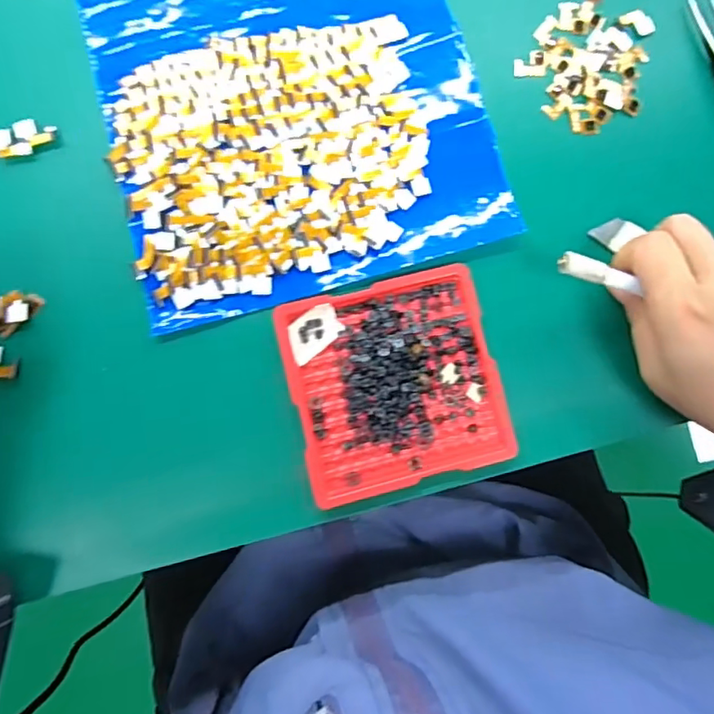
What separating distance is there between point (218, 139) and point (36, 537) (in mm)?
215

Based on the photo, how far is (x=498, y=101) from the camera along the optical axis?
28.7 cm

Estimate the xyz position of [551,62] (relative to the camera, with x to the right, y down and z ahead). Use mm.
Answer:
(108, -163, 287)

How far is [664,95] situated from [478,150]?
0.357ft

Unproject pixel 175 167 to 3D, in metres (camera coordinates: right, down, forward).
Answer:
(-0.094, -0.099, 0.286)

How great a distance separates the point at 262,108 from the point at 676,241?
0.712 feet

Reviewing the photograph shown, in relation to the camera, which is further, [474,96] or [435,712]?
[474,96]

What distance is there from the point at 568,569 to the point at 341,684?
0.15 meters

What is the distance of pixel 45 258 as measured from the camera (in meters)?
0.29

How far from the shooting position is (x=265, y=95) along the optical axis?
0.943ft

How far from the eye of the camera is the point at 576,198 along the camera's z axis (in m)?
0.28

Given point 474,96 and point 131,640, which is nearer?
point 474,96

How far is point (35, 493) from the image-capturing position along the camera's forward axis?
0.28 m

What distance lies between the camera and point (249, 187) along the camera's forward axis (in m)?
0.28

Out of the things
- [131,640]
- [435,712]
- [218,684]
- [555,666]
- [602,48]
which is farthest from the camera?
[131,640]

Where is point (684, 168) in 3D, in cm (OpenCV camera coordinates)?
(18.2, -10.5, 28.7)

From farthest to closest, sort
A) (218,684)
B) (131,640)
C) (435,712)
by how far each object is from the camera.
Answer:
(131,640)
(218,684)
(435,712)

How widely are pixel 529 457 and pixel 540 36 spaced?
22.9 centimetres

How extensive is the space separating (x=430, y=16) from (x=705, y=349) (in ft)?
0.73

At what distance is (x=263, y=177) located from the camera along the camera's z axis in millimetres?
284

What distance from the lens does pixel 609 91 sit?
0.931 ft

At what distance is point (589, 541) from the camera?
36.7cm
